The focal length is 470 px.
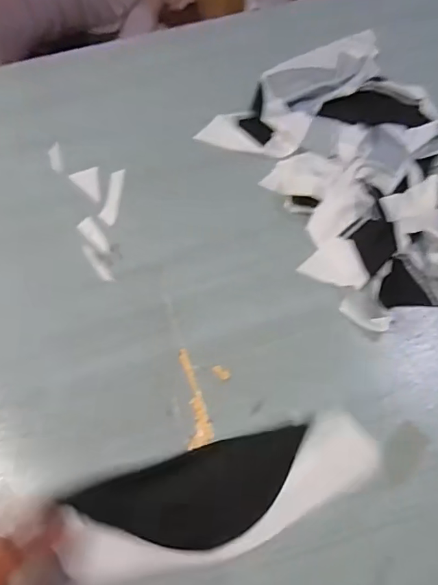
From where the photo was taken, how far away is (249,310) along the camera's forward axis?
0.76 metres

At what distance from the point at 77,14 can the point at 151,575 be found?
209.5 centimetres

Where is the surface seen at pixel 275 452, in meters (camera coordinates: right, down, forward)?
(0.081, 0.227, 0.653)

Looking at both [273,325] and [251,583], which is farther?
[273,325]

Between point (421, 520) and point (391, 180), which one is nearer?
point (421, 520)

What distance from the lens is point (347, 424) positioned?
66.6cm

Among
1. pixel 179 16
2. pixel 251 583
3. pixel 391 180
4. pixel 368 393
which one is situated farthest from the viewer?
pixel 179 16

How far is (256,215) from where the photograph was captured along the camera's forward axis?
81.3 centimetres

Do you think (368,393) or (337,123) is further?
(337,123)

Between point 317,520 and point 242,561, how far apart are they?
11.5cm

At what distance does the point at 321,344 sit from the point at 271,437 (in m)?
0.17

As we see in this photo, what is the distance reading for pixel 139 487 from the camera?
639 mm

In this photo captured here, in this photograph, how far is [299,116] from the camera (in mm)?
887

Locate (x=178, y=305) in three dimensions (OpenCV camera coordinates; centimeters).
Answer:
(-6.2, 2.2, 73.8)

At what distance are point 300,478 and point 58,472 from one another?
0.33 m

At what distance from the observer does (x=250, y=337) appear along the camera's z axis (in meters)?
0.74

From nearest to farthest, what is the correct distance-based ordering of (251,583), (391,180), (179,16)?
(251,583), (391,180), (179,16)

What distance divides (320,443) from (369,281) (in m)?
0.27

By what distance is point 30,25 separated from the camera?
6.214 feet

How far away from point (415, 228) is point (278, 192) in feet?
0.81

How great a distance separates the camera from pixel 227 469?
0.65 meters

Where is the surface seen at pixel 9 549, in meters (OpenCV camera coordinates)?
(-0.241, 0.297, 0.527)

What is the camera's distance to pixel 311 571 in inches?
23.48
